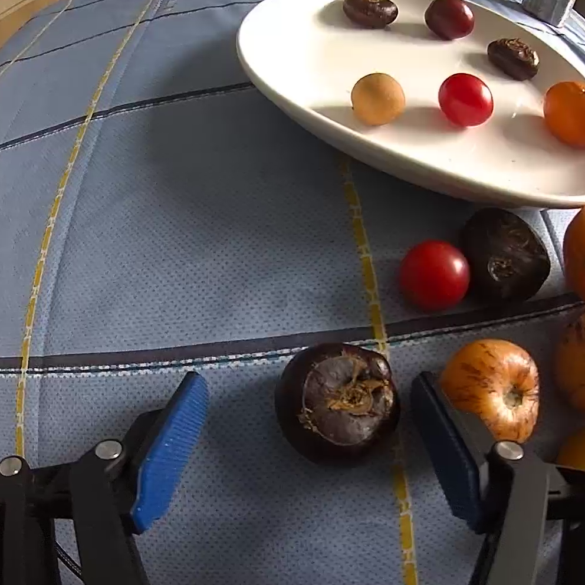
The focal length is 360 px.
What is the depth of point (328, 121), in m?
0.13
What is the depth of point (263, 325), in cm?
13.7
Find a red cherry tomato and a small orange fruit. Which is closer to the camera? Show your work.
Red cherry tomato: at (432, 272), depth ≈ 12.5 cm
Small orange fruit: at (577, 115), depth ≈ 15.4 cm
Compare the depths: 12.5 < 15.4
Closer to the camera: red cherry tomato
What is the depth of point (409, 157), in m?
0.12
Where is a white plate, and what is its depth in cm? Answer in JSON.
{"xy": [301, 51], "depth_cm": 20.0}
